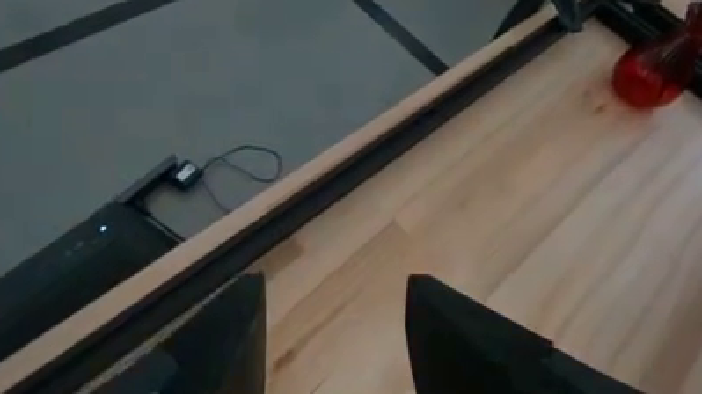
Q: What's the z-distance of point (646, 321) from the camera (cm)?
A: 48.3 cm.
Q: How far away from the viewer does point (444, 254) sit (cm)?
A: 45.9 cm.
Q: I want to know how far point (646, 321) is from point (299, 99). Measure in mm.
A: 1331 mm.
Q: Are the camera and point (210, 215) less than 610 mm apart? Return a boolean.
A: False
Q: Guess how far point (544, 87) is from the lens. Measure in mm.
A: 609 mm.
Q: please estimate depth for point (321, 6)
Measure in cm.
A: 195.0 cm.
